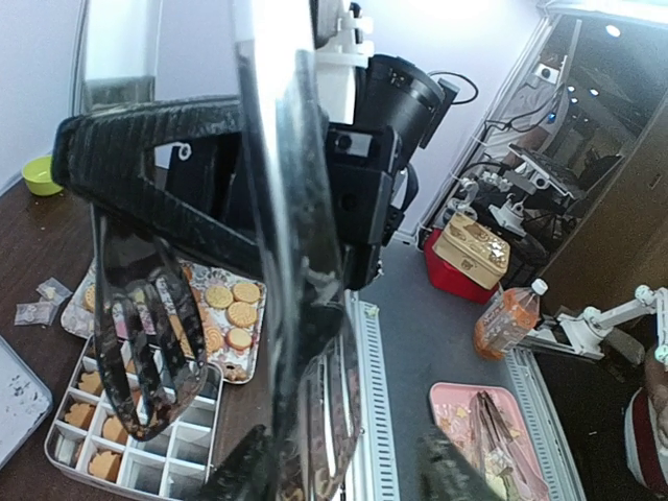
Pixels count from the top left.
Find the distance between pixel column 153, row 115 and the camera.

Depth: 0.067 meters.

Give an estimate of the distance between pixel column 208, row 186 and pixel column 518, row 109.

Just about 0.849 meters.

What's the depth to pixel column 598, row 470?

I'd say 0.558 meters.

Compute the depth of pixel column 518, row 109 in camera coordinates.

0.729 meters, roughly.

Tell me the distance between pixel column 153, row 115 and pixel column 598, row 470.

Straight line: 0.944 meters.

